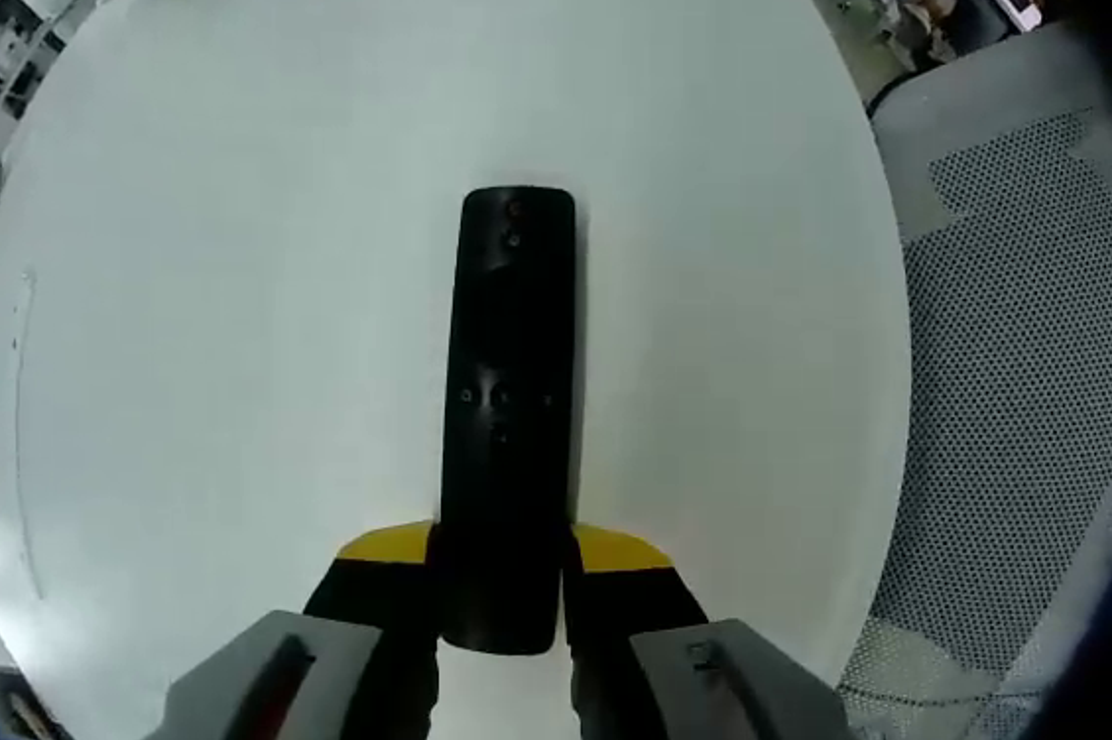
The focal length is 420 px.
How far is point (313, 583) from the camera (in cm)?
12.1
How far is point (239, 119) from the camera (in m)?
0.166
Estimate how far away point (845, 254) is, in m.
0.134
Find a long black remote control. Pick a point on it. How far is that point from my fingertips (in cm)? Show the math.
Where the fingertips would meet: pixel (499, 479), depth ≈ 12.4 cm
Long black remote control: pixel (500, 530), depth ≈ 10.3 cm
Forward = object depth − fingertip depth = 10.3 − 12.4 = -2.1 cm
Right of the fingertips ≈ 0.1 cm
Down from the fingertips ≈ 0.7 cm
Straight-line distance = √(forward² + right² + down²) = √((-2.1)² + 0.1² + 0.7²) = 2.2 cm
